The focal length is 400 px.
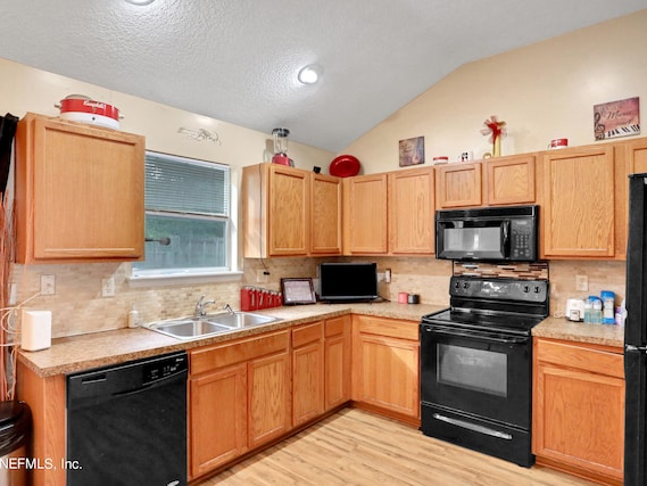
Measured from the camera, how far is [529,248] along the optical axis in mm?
2970

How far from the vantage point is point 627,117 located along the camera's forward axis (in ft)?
9.43

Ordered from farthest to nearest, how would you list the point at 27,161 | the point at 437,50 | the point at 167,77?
the point at 437,50 > the point at 167,77 > the point at 27,161

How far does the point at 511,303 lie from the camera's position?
3.29 metres

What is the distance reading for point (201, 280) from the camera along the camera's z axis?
3.18 metres

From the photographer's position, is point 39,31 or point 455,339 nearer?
point 39,31

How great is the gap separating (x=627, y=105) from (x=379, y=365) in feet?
8.78

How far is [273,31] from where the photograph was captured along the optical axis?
2632 mm

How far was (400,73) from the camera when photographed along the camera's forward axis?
11.4ft

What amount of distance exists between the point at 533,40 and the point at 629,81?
2.49ft

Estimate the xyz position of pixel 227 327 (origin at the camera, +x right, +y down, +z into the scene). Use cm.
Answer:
(-69, 60, 287)

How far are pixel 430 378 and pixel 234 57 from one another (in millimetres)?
2738

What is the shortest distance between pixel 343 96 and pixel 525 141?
61.6 inches

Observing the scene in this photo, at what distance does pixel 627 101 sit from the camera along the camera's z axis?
2878 millimetres

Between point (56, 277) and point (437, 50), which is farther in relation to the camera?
point (437, 50)

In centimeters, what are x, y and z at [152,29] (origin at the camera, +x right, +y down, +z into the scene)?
(-101, -126, 236)

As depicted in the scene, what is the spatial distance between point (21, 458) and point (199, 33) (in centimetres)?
251

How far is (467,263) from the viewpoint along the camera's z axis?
3.56 meters

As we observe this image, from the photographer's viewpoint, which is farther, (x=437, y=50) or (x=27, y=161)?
(x=437, y=50)

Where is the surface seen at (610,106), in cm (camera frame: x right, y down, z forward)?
(208, -99, 294)

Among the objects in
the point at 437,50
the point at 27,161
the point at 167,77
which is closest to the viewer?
the point at 27,161

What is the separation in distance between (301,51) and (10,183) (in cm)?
203

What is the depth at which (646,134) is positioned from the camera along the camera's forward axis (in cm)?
280
